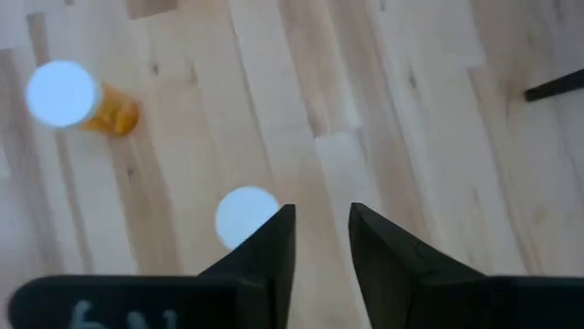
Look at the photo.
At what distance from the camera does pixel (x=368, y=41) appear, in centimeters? 27.3
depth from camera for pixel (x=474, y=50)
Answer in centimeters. 27.3
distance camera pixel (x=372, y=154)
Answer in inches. 10.5
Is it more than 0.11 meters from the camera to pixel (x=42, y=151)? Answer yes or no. Yes
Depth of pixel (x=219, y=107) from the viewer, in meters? 0.269
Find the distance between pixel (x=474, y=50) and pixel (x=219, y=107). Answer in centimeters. 24.2
